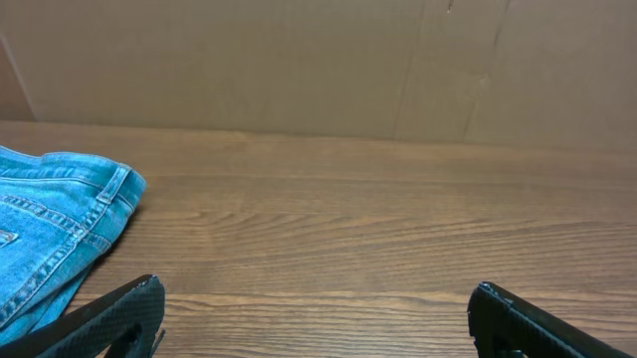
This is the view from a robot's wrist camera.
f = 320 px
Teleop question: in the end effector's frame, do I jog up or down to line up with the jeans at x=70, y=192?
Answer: Down.
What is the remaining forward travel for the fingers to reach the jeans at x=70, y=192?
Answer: 19.8 centimeters.
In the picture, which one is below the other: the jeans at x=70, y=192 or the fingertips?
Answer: The fingertips.
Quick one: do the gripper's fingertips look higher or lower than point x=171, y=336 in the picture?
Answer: Higher.
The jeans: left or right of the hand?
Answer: Left.
